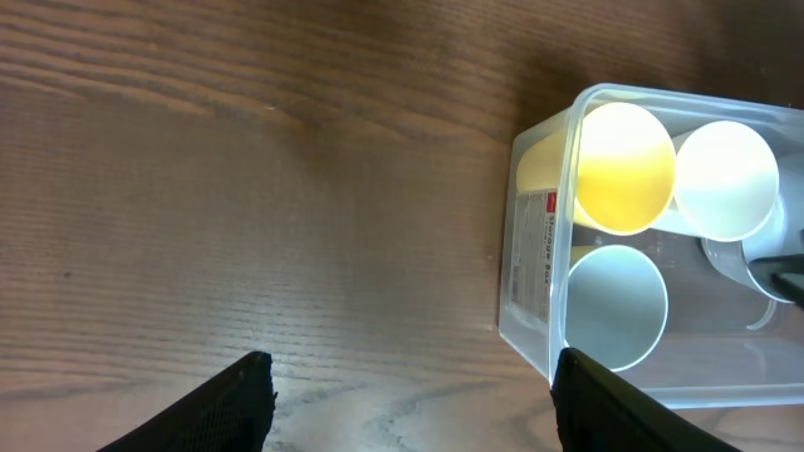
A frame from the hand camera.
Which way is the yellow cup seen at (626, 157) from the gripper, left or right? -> right
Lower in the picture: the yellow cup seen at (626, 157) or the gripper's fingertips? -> the gripper's fingertips
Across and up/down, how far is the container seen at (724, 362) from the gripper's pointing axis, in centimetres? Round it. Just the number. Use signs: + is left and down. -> -30, 20
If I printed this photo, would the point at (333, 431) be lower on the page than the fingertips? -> yes
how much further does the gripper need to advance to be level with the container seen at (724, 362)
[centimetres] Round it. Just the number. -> 22
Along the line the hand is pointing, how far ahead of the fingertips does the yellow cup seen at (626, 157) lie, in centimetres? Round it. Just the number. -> 18
